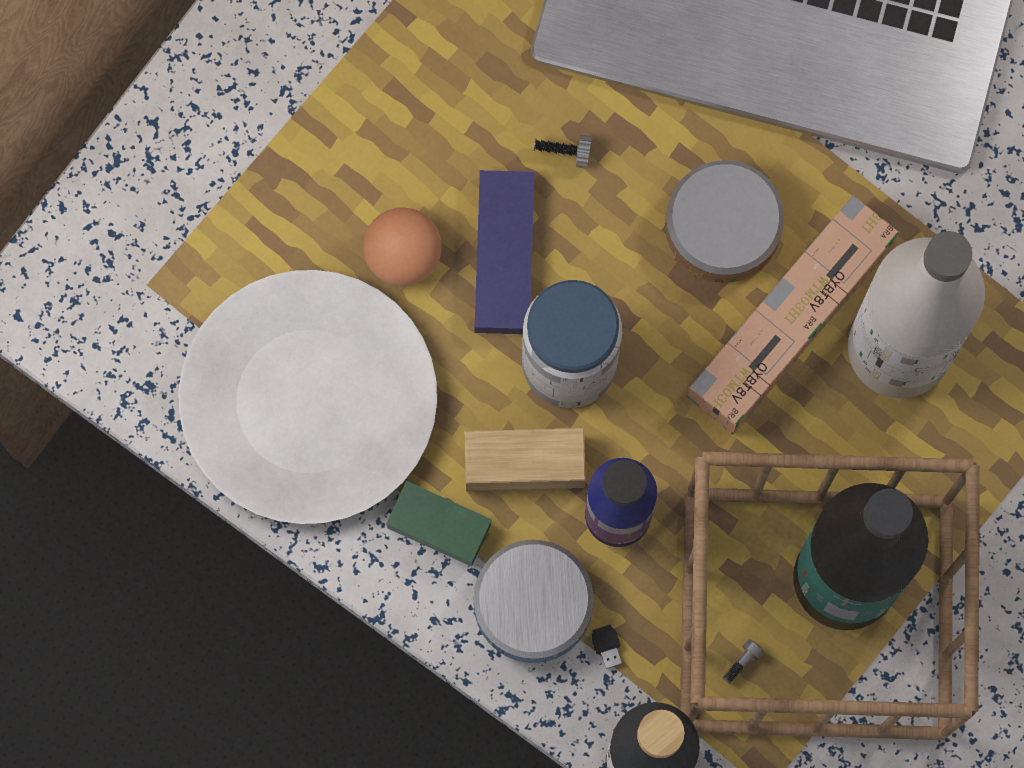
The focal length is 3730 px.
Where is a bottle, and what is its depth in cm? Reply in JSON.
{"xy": [653, 739], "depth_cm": 242.1}
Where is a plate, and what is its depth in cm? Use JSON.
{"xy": [307, 396], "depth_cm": 269.4}
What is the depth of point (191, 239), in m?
2.72
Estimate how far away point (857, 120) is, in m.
2.73
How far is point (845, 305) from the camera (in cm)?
271.3
